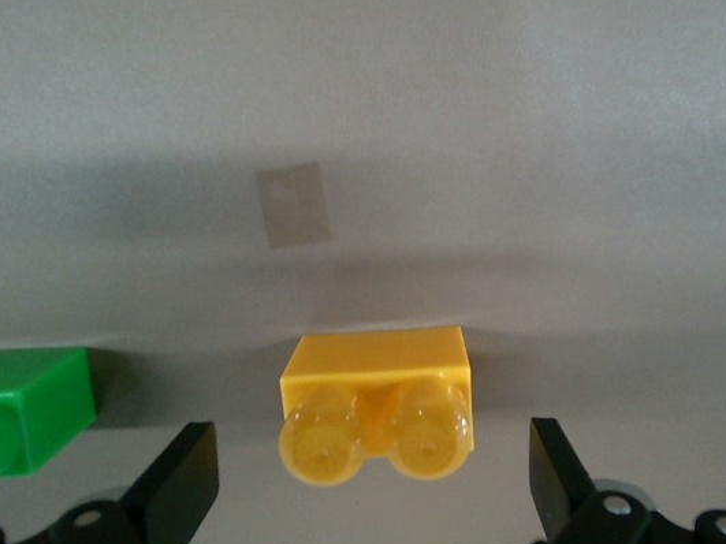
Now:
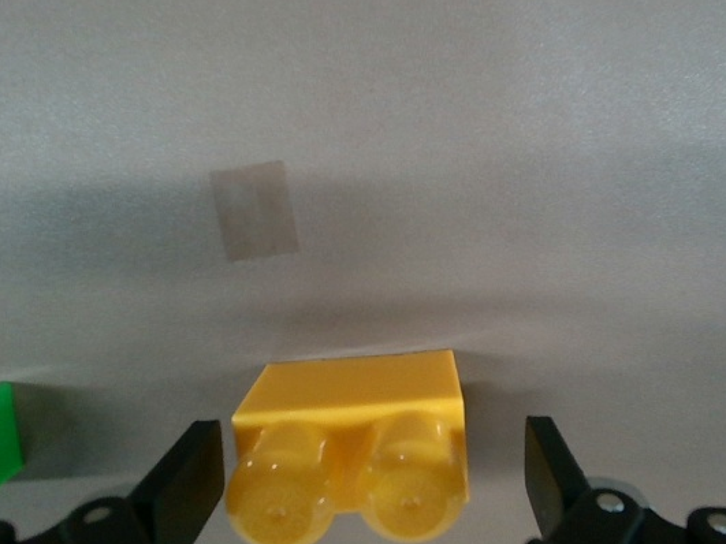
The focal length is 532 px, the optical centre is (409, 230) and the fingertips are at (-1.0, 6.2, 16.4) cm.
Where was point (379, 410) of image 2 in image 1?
[400, 375]
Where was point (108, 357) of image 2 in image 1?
[167, 327]
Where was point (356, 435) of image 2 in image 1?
[382, 394]
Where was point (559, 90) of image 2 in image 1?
[559, 84]
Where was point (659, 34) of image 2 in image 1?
[654, 32]
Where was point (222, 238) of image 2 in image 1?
[265, 228]
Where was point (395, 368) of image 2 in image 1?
[412, 340]
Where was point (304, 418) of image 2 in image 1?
[338, 381]
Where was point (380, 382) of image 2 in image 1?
[400, 352]
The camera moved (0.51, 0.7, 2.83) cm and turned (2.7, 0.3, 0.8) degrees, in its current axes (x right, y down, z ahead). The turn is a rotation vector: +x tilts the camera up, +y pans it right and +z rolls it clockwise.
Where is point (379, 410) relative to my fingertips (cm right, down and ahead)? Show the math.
Match in image 1: (400, 375)
Lens distortion: small
With the camera's turn undone = (400, 375) rotated by (-2.7, -0.3, -0.8) degrees = (399, 402)
Parallax in x = 399 - 379 = 20 px
Pixels from centre = 399 - 409 = -10 px
Depth = (focal length * move right - pixels from centre * move ahead) / parallax = (532 * 0.51 - (-10) * 2.83) / 20 = (271.32 - (-28.3)) / 20 = 299.62 / 20 = 15.0 cm
Right of the camera = (x - centre x) * depth / focal length = (379 - 409) * 15.0 / 532 = -0.8 cm
Down from the camera = (y - centre y) * depth / focal length = (410 - 230) * 15.0 / 532 = 5.1 cm
Offset = (right, down, depth) - fingertips = (-0.8, 5.1, 15.0) - (-1.0, 6.2, 16.4) = (0.2, -1.1, -1.4) cm
Between the fingers? maybe
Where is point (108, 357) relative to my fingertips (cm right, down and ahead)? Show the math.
Match in image 1: (167, 327)
Lens distortion: small
With the camera's turn undone = (167, 327) rotated by (-2.7, -0.3, -0.8) degrees = (163, 357)
Parallax in x = 163 - 108 = 55 px
Pixels from centre = 163 - 409 = -246 px
Depth = (focal length * move right - pixels from centre * move ahead) / parallax = (532 * 0.51 - (-246) * 2.83) / 55 = (271.32 - (-696.18)) / 55 = 967.5 / 55 = 17.6 cm
Right of the camera ≈ -10.1 cm
Down from the camera ≈ 4.3 cm
Offset = (right, down, depth) - fingertips = (-10.1, 4.3, 17.6) - (-1.0, 6.2, 16.4) = (-9.1, -1.9, 1.2) cm
Between the fingers? no
